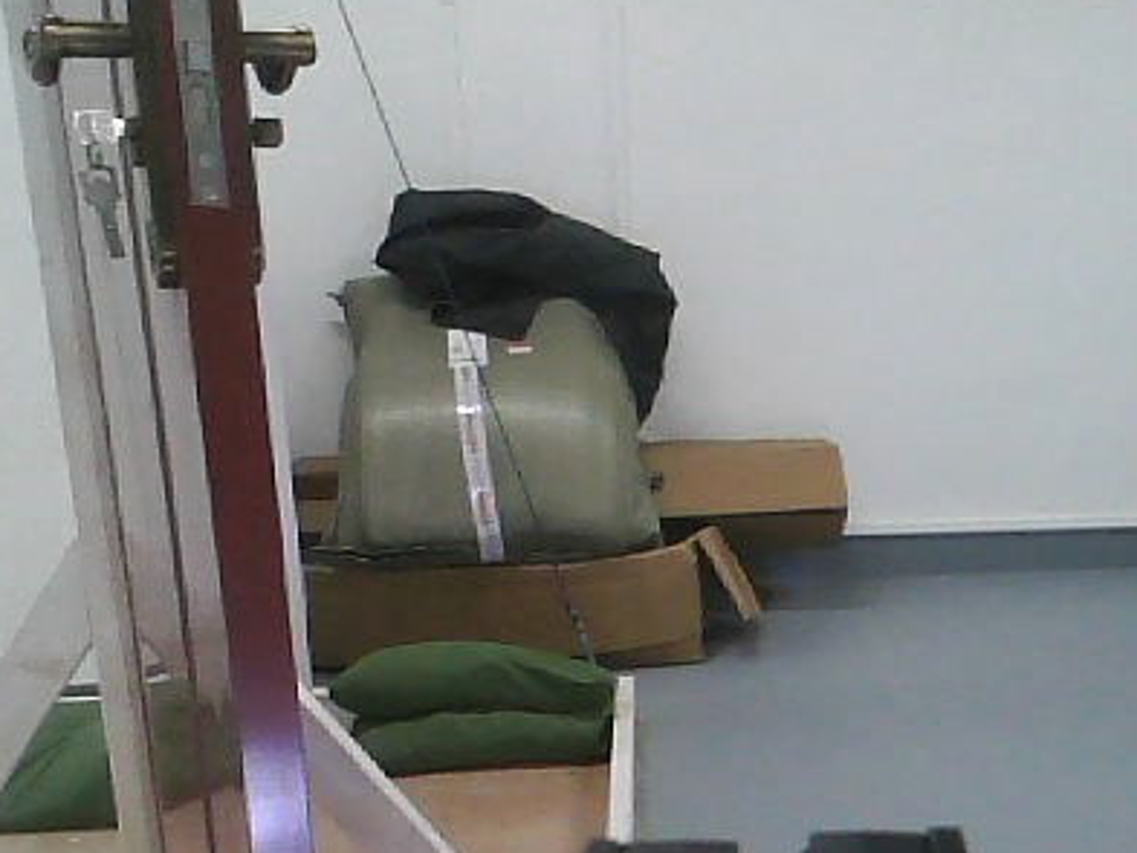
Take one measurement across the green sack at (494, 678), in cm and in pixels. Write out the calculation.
Real size ~ 44.8 cm
Opposite edges: (333, 683), (614, 676)
Size in the image = sqrt((614 - 333)**2 + (683 - 676)**2) = 281 px
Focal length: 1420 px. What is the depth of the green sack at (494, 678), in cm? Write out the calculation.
Distance from the camera = focal length * real size / size in the image = 1420 * 44.8 / 281 = 226.4 cm
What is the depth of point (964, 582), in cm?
333.0
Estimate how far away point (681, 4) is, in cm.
296.6
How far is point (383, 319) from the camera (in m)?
2.862
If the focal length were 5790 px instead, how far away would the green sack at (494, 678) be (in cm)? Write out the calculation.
Distance from the camera = focal length * real size / size in the image = 5790 * 44.8 / 281 = 923.1 cm
